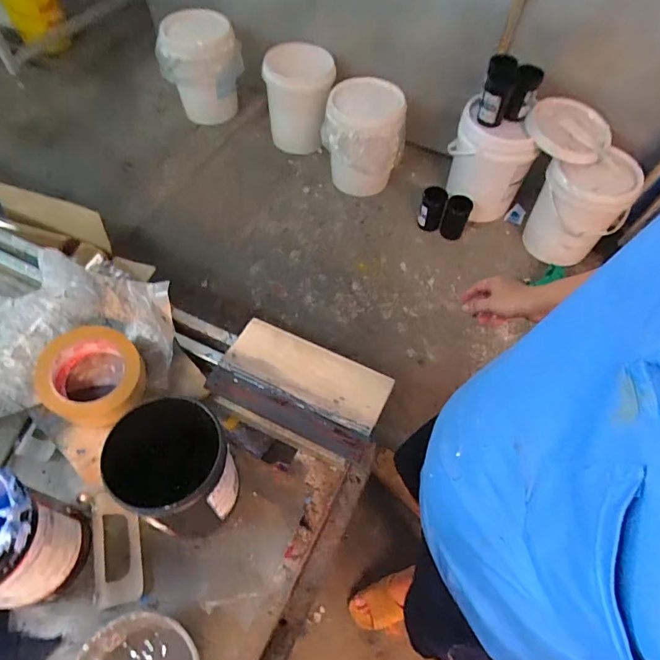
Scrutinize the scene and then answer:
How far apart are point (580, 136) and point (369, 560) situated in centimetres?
150.2

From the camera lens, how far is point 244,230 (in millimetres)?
1713

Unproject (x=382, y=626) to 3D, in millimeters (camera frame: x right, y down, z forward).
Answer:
(133, 745, 1139)

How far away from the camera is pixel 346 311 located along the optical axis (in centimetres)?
161.3

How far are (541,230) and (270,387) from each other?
142.1cm

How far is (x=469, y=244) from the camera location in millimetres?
1839

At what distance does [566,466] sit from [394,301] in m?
1.392

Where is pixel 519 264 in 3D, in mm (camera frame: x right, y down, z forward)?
(813, -284, 1951)

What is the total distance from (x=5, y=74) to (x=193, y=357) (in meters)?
2.193

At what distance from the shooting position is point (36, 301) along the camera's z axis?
0.554 m

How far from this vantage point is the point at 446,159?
2.074m

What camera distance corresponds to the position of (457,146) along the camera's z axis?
171.2 centimetres

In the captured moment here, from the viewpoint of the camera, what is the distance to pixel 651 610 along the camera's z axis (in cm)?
19.9

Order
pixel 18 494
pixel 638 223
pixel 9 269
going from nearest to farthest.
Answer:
pixel 18 494, pixel 9 269, pixel 638 223

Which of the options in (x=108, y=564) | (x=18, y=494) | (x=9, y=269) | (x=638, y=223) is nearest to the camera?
(x=18, y=494)

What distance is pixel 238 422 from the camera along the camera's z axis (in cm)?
57.5

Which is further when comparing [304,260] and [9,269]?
[304,260]

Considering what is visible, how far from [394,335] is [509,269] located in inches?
28.92

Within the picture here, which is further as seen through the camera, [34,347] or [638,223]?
[638,223]

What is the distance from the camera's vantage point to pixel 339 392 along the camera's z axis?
1.839 feet

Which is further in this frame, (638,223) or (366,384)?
(638,223)

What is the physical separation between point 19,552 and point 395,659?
3.559 feet

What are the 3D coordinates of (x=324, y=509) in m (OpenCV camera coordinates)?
(-0.008, 0.230, 0.581)
